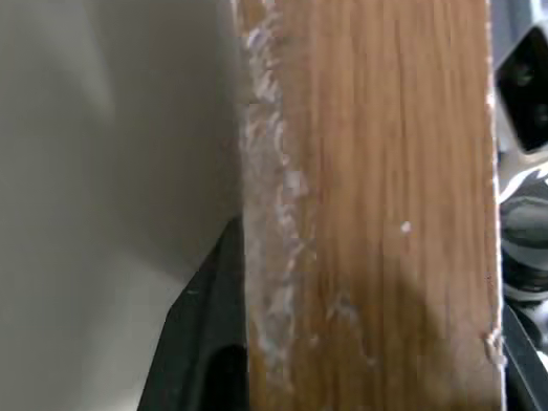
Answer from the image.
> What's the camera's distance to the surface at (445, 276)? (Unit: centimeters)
5.3 cm
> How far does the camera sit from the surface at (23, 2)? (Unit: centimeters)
8.3 cm
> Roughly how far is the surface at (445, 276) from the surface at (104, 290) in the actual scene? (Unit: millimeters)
71 mm
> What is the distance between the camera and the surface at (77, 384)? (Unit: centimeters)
8.4 cm
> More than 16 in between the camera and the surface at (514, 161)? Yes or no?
No
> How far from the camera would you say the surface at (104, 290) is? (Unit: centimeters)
9.1 cm
